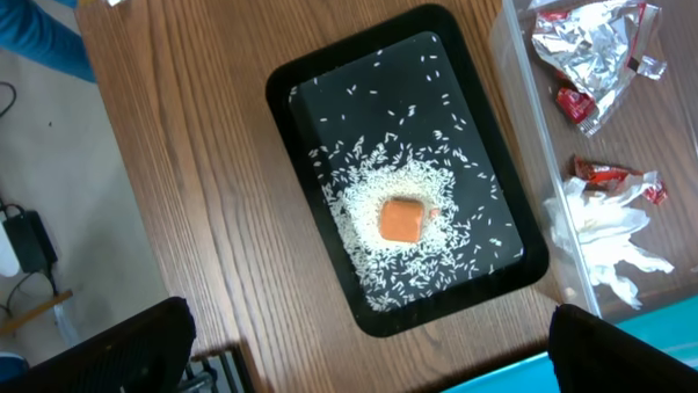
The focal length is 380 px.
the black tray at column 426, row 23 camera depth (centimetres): 36.9
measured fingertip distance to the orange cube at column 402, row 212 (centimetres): 26.2
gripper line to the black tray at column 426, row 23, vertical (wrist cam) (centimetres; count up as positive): 5.2
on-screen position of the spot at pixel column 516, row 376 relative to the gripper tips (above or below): below
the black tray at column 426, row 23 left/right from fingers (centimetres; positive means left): -5.3
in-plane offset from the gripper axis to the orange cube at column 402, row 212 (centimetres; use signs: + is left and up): [-2.9, -10.7]
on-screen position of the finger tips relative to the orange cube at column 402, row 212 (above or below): below
